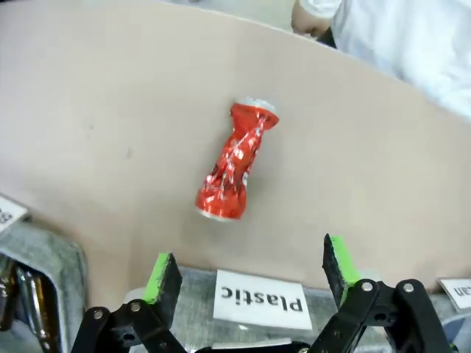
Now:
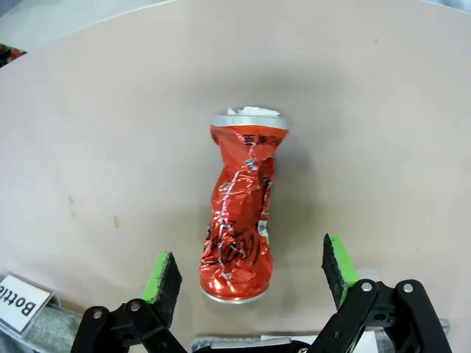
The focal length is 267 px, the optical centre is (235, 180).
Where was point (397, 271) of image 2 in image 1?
[323, 239]
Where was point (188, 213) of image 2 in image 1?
[192, 160]
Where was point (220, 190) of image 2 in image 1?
[231, 142]
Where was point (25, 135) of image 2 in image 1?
[64, 64]
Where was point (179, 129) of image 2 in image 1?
[204, 102]
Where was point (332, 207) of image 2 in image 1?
[288, 180]
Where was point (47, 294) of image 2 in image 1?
[25, 210]
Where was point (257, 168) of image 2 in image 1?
[259, 135]
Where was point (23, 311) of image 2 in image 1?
[1, 220]
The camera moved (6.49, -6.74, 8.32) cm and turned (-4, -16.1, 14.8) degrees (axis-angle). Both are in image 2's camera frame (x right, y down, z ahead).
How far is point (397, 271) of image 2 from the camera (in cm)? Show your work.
Same point in image 1: (323, 239)
Lens distortion: too large to triangulate
Estimated depth ≈ 19.2 cm
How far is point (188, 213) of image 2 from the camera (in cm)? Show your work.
Same point in image 1: (192, 160)
Lens distortion: small
Corrected for the turn = (192, 160) rotated by (4, 16.1, -14.8) degrees = (261, 143)
Disparity in x = 261 - 188 = 73 px
Pixels from centre = 261 - 235 = 26 px
Depth = (focal length × move right - pixels from centre × move ahead) / disparity = (267 × 6.49 - 26 × 8.32) / 73 = (1732.83 - 216.32) / 73 = 1516.51 / 73 = 20.8 cm
